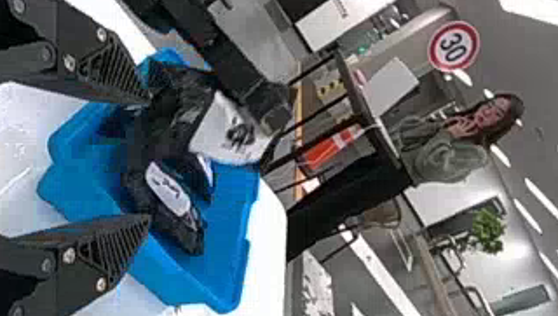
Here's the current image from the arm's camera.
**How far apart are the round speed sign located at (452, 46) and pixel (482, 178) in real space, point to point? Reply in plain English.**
I get 460 cm.

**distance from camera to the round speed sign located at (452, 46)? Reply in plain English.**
331 cm from the camera.

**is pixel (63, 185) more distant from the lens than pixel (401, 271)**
No.

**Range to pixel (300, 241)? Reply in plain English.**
Estimated at 205 cm.

